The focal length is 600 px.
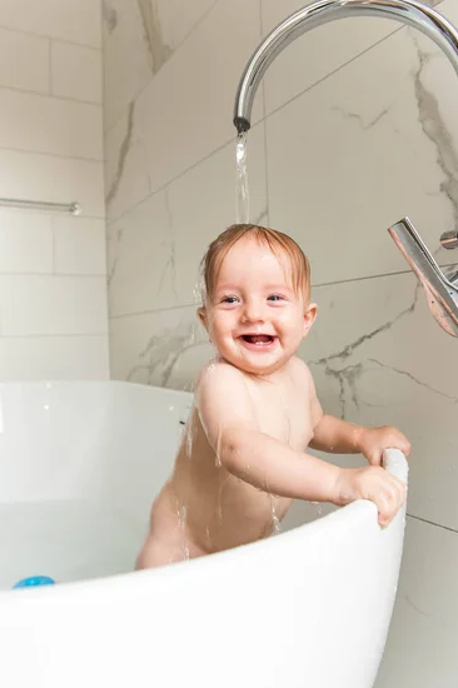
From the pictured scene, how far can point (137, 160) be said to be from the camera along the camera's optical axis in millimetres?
1820

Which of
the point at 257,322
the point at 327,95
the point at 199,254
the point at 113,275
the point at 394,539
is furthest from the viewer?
the point at 113,275

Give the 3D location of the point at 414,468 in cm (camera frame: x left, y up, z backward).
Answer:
(-25, -17, -81)

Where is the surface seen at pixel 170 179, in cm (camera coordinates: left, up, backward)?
(15, 44, -158)

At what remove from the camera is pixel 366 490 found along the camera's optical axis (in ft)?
1.65

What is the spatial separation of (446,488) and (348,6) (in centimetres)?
58

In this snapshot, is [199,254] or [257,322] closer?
[257,322]

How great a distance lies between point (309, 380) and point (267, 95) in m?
0.62

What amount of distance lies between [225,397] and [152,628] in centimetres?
32

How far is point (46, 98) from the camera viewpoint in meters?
2.04

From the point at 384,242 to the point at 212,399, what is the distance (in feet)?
1.25

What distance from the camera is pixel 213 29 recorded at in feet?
4.49

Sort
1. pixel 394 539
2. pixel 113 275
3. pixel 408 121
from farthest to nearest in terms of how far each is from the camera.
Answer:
pixel 113 275
pixel 408 121
pixel 394 539

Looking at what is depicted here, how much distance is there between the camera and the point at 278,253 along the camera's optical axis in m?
0.67

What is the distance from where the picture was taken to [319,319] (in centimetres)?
100

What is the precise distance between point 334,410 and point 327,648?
524mm

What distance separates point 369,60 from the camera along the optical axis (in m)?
0.89

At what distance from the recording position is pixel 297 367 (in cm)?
79

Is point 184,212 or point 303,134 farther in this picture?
point 184,212

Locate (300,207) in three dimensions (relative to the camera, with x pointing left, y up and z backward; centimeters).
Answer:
(-13, 24, -104)

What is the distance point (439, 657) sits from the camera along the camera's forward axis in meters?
0.76

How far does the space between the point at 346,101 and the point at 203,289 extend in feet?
1.43
